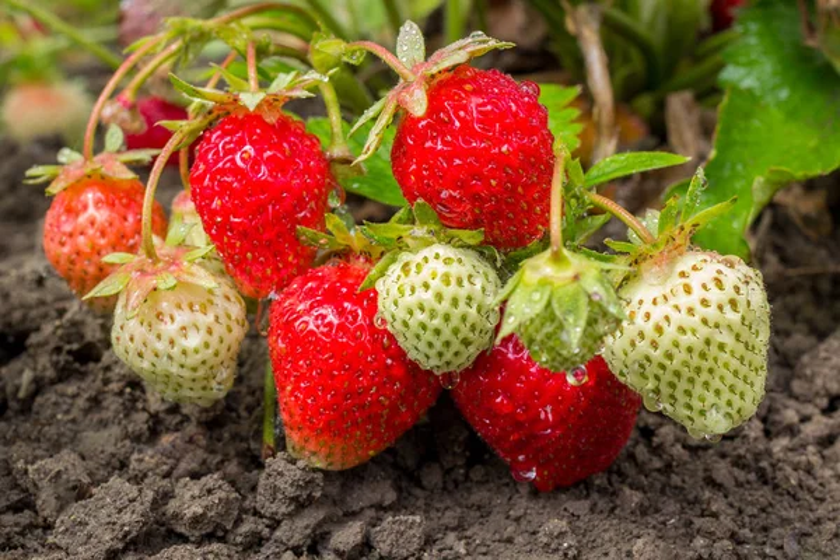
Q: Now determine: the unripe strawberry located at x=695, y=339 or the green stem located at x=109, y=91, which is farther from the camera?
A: the green stem
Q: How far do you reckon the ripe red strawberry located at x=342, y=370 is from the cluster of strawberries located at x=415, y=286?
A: 2.9 cm
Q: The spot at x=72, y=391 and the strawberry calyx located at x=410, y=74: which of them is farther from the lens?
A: the spot at x=72, y=391
